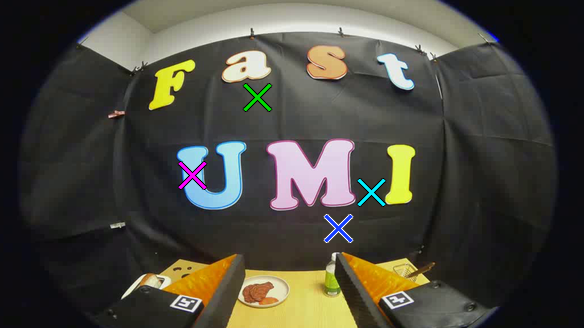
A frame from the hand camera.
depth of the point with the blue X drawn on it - 0.720 meters
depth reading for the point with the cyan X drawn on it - 0.729 meters
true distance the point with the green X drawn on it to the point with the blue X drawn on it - 0.720 meters
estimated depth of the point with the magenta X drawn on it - 0.732 meters
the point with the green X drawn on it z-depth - 0.739 meters
